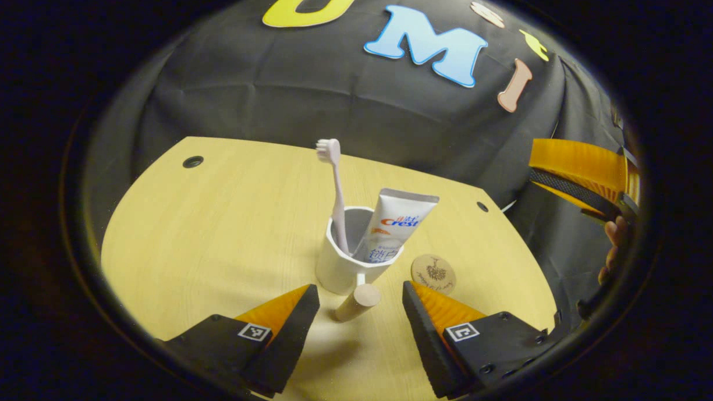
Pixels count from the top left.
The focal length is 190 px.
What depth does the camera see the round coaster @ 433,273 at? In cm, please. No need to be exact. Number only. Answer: 30
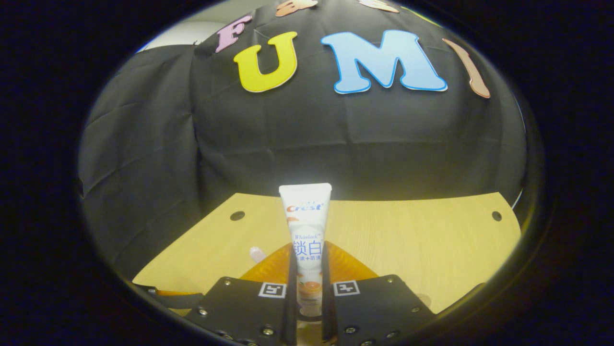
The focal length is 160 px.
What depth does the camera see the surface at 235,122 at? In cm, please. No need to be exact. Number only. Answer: 56
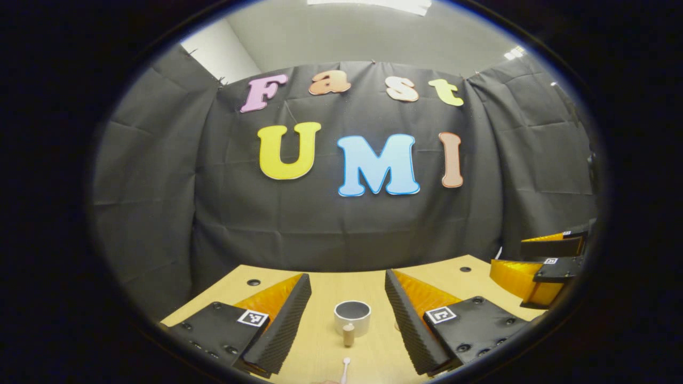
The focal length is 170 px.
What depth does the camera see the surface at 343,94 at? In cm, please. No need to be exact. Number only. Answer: 68
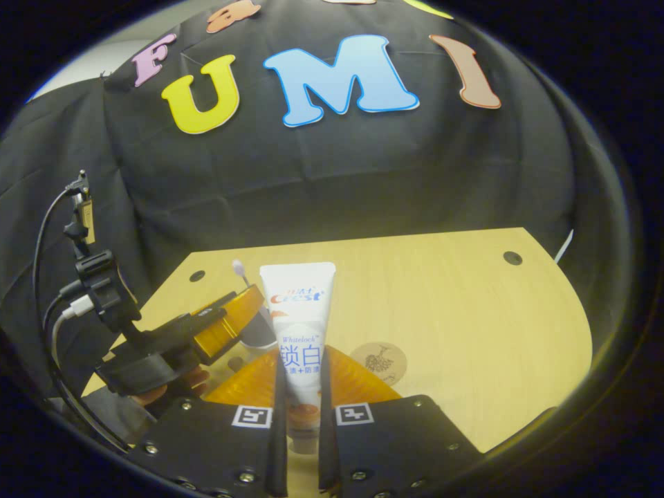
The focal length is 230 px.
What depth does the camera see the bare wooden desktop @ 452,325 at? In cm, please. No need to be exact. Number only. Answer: 30
